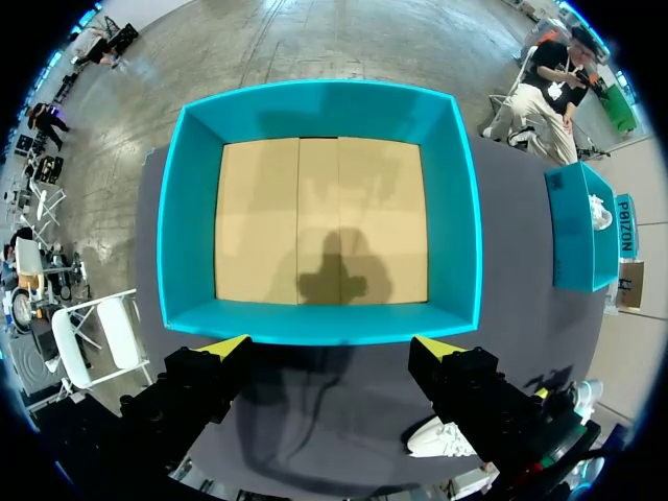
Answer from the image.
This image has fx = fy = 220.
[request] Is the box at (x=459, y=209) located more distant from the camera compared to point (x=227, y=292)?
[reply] No
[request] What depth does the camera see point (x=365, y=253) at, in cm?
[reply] 33.9 centimeters
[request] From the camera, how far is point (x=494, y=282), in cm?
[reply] 34.6 centimeters
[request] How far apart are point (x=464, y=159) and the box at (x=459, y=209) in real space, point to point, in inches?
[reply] 2.5 inches
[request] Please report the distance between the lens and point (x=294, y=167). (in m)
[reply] 0.337 meters
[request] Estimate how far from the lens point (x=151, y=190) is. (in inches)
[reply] 13.5 inches
